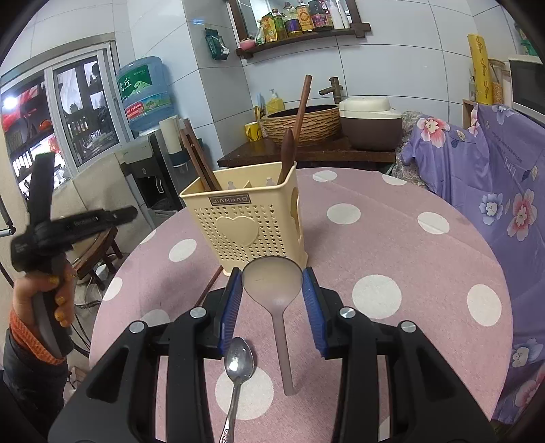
Prompt: Report the depth value at point (413, 291). Use a full sentence.
Response: Point (413, 291) is at a depth of 222 millimetres.

Prompt: Is the separation between point (310, 56) and the camera under 500 millimetres? True or false?
Response: False

Prompt: Which of point (257, 239) or point (257, 272) is the shorter distance from the camera? Use a full sentence.
Response: Of point (257, 239) and point (257, 272), the one in front from the camera's view is point (257, 272).

Prompt: How distant is point (413, 291) from point (257, 272)? Use a full sentence.
Response: The distance separating point (257, 272) and point (413, 291) is roughly 228 millimetres.

